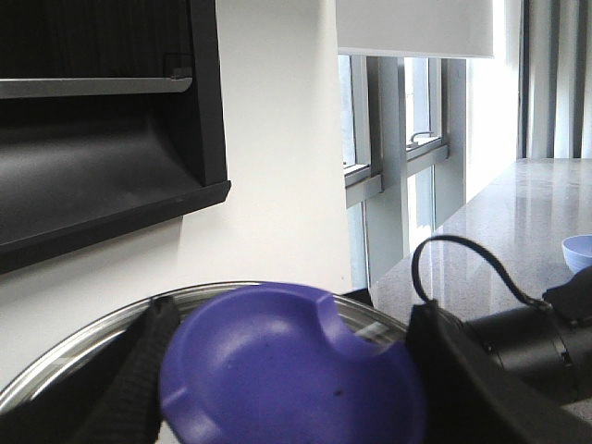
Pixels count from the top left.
more distant of the point at 312,111 / the point at 485,218 - The point at 485,218
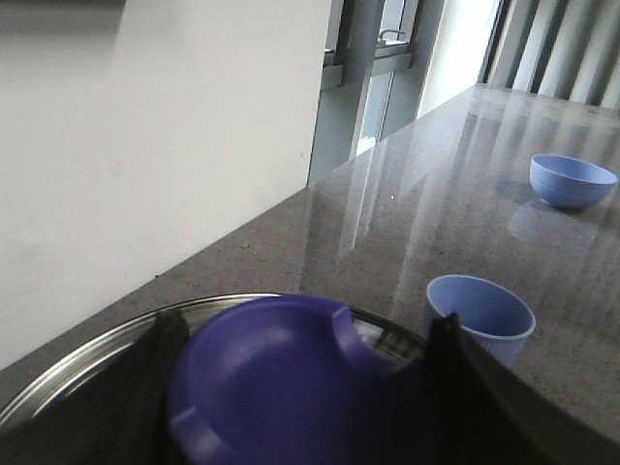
more distant of the point at 588,249 / the point at 495,275 - The point at 588,249
